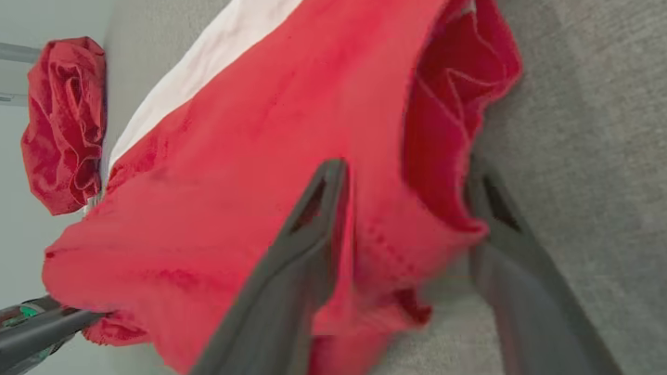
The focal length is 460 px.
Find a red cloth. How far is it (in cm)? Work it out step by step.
Location: (67, 75)
Opposite edges: (57, 214), (69, 39)
Apparent size = √((69 − 57)² + (214 − 39)²) = 175 px
Physical size ≈ 19.4 cm
Depth = focal length × physical size / apparent size = 460 × 19.4 / 175 = 51.0 cm
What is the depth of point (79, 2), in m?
0.90
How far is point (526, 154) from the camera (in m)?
0.12
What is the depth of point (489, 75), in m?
0.12
